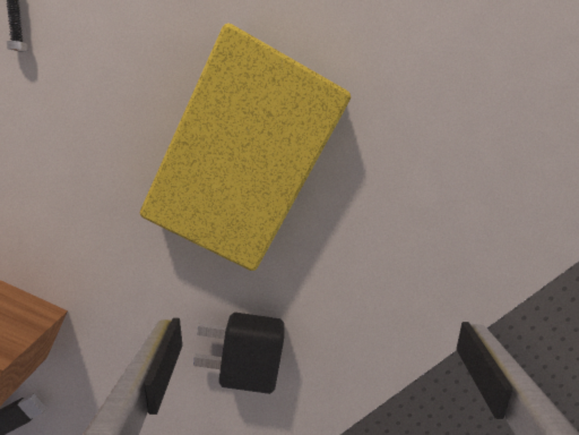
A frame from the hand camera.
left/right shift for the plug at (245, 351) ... Left 3.5cm
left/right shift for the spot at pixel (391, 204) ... Right 5.1cm
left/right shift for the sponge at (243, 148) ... Left 3.2cm
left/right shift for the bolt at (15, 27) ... Left 15.0cm
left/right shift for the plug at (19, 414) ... Left 18.9cm
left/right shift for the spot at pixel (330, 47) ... Right 1.3cm
